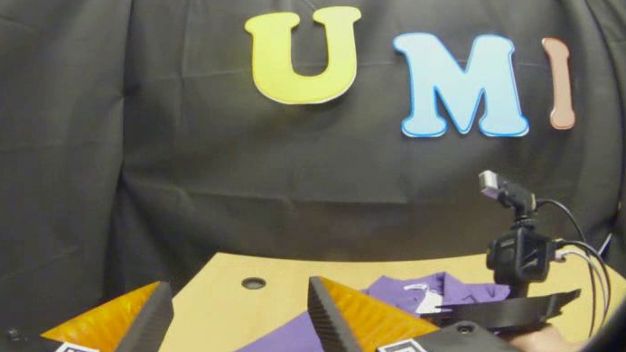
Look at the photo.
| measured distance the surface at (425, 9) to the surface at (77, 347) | 1.020m |
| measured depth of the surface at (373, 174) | 0.775m |
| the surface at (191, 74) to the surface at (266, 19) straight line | 0.332m |
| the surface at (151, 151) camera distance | 0.896m |
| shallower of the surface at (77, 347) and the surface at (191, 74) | the surface at (77, 347) |
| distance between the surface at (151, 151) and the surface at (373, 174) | 0.746m |
